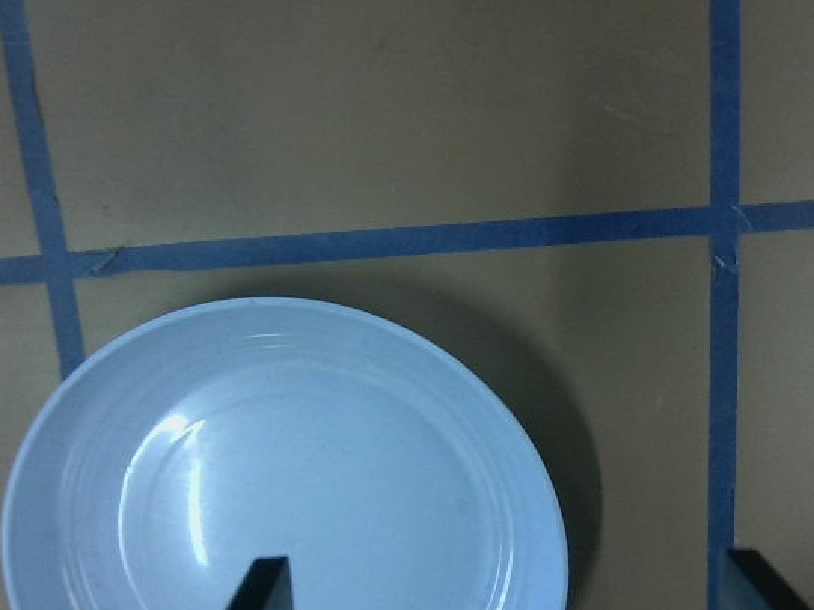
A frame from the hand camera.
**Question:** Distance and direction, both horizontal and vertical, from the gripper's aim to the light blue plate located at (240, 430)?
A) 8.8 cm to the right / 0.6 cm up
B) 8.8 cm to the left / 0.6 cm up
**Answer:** B) 8.8 cm to the left / 0.6 cm up

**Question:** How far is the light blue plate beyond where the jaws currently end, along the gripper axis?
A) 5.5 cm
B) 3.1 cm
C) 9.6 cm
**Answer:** C) 9.6 cm

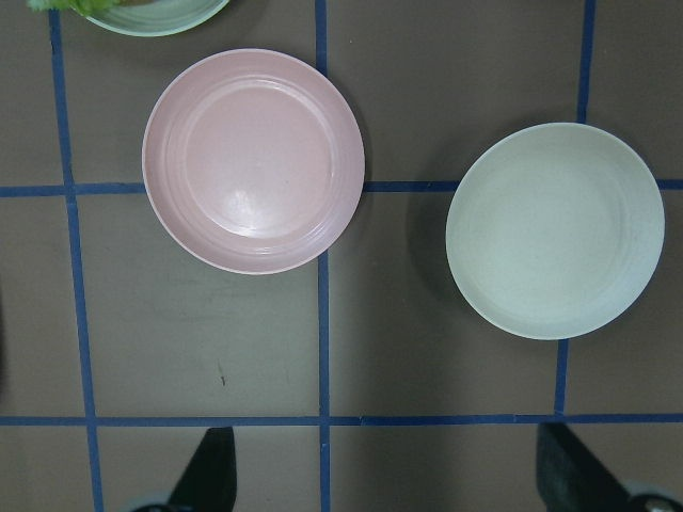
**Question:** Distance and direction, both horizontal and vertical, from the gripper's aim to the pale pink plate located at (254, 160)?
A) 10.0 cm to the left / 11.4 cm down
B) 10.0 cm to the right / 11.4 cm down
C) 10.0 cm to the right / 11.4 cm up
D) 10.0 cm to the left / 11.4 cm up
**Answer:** D) 10.0 cm to the left / 11.4 cm up

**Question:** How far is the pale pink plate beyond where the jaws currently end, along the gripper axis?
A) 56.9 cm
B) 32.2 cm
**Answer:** B) 32.2 cm

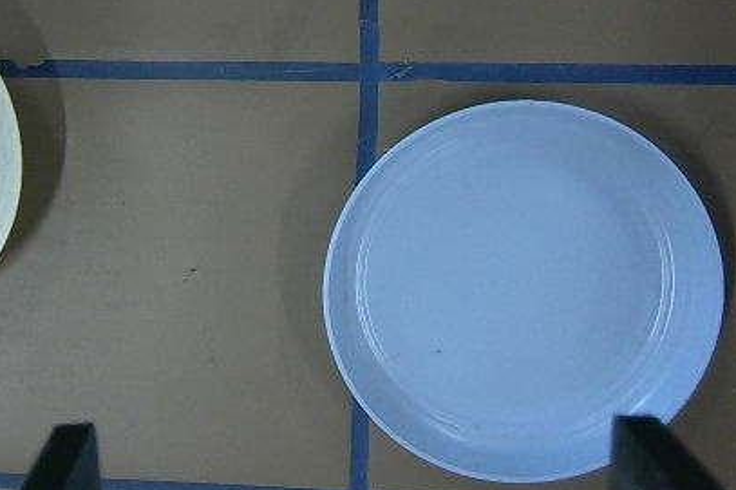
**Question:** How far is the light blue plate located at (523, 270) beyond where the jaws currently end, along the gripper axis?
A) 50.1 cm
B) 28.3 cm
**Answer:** B) 28.3 cm

